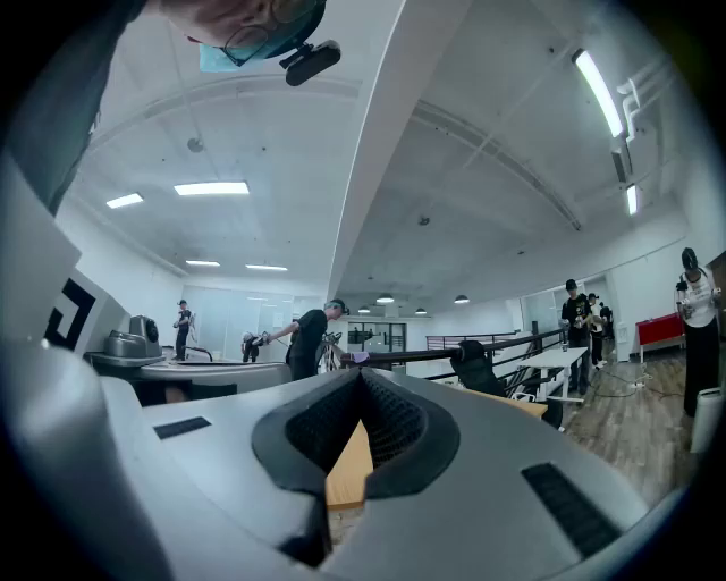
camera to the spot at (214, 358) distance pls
4.11 m

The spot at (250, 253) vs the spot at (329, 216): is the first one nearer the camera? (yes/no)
no

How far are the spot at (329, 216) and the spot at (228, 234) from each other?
2.84 m

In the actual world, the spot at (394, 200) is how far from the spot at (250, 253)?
4.50 m

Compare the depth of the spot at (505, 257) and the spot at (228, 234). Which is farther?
the spot at (505, 257)

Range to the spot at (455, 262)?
4.99 m

